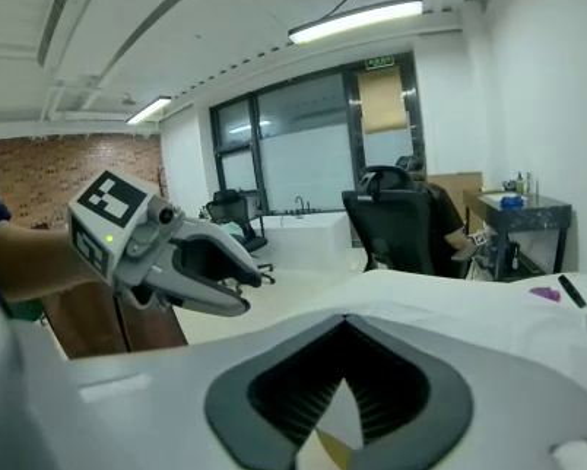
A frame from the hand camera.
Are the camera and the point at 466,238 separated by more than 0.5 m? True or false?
true
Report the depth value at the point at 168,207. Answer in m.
Looks like 0.23 m.
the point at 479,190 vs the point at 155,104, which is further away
The point at 155,104, I'd say.
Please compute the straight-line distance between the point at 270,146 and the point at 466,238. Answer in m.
Close to 3.09 m.
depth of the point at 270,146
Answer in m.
Its depth is about 3.38 m.
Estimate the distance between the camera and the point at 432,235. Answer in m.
Roughly 1.00 m from the viewpoint.
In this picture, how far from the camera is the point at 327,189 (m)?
3.10 m or so.
